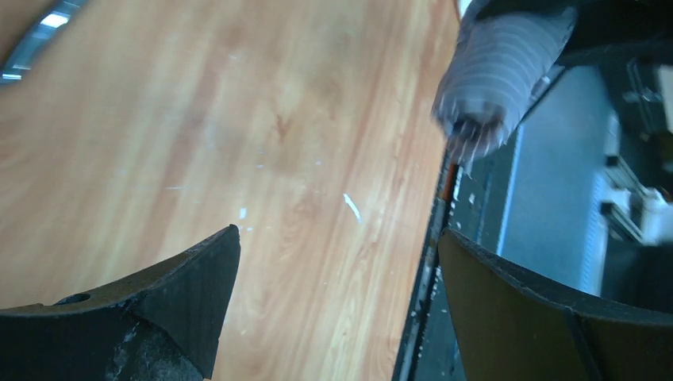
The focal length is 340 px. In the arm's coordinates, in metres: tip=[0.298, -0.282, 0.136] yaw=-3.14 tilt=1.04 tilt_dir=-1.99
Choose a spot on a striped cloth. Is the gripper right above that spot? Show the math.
Striped cloth: at (510, 45)
Spot straight below the gripper: (236, 218)
Offset right in the image ≈ 0.093 m
Offset up in the image ≈ 0.100 m
Image right, in the arm's axes = (cos(yaw), sin(yaw)) = (cos(-3.14), sin(-3.14)) = (-1.000, -0.002)
Image up, in the arm's axes = (-sin(yaw), cos(yaw)) = (0.002, -1.000)
Move = offset right × image right + offset up × image up = 0.093 × (-1.000, -0.002) + 0.100 × (0.002, -1.000) = (-0.093, -0.100) m
Goal = tip + move = (0.298, -0.282) + (-0.093, -0.100) = (0.205, -0.382) m
Length of the move = √((-0.093)² + (-0.100)²) = 0.137 m
Lined up (within 0.02 m)? 0.137 ≥ 0.02, so no
